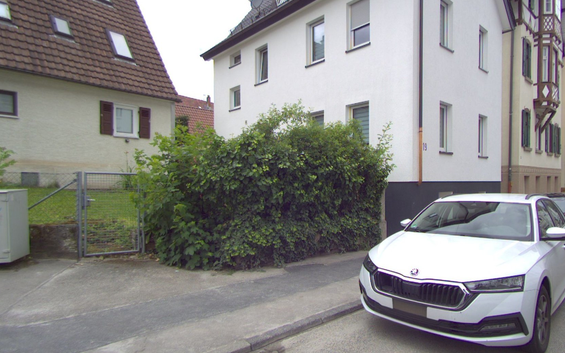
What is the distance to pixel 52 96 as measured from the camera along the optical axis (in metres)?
10.9

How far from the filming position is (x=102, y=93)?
39.6 ft

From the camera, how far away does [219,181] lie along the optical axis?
5554mm

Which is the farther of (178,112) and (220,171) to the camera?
(178,112)

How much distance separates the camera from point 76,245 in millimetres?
5811

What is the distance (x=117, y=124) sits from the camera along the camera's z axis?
12.6 meters

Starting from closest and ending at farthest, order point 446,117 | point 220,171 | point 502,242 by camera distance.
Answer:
point 502,242, point 220,171, point 446,117

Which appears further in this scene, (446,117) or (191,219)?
(446,117)

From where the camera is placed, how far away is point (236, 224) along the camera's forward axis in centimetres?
576

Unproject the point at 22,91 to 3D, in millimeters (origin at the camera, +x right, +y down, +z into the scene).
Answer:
(-7831, -2450, 10385)

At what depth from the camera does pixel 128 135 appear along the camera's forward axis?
41.5ft

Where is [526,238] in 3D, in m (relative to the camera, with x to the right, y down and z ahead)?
(2.49, 0.61, 3.36)

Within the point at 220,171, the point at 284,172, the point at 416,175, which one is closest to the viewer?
the point at 220,171

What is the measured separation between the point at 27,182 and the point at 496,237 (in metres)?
12.1

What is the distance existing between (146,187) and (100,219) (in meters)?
2.67

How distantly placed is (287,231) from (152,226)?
8.39 feet

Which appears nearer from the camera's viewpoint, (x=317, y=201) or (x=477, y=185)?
(x=317, y=201)

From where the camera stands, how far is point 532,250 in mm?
3369

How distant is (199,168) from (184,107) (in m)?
25.7

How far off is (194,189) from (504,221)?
15.7ft

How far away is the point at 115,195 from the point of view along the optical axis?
10.1 metres

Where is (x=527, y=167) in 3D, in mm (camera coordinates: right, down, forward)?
(12418, -441, 16716)

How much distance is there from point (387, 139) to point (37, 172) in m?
10.5
